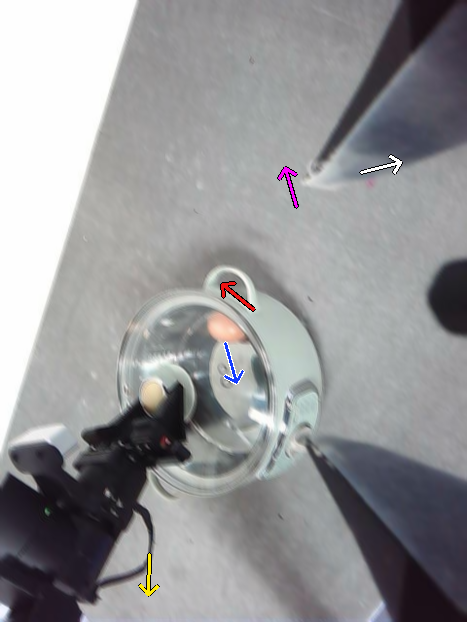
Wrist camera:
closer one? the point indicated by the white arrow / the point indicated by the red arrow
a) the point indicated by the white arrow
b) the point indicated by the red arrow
a)
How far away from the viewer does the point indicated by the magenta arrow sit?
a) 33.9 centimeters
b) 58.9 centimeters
b)
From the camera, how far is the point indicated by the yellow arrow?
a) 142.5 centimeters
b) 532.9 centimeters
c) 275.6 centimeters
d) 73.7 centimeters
d)
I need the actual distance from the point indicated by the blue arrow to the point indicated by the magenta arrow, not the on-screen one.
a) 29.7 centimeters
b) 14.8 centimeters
a)
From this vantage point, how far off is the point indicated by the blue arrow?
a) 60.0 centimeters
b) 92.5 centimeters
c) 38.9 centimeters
a)
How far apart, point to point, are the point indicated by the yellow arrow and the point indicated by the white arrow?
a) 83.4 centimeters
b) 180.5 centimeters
a)
